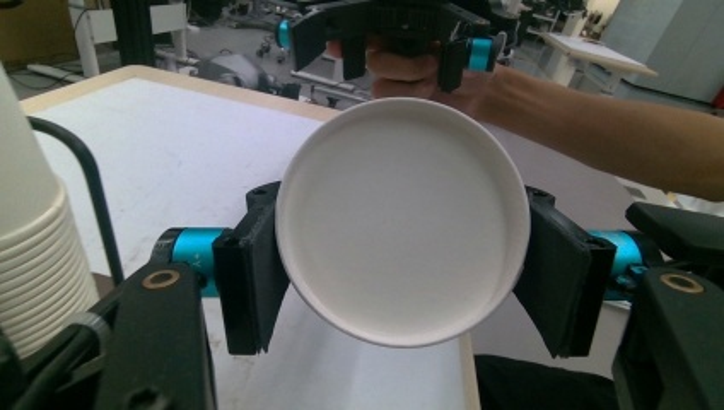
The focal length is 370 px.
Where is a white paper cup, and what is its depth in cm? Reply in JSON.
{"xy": [403, 219], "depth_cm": 8.8}
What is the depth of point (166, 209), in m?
0.34
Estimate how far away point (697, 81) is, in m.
4.00
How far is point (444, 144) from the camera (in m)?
0.09
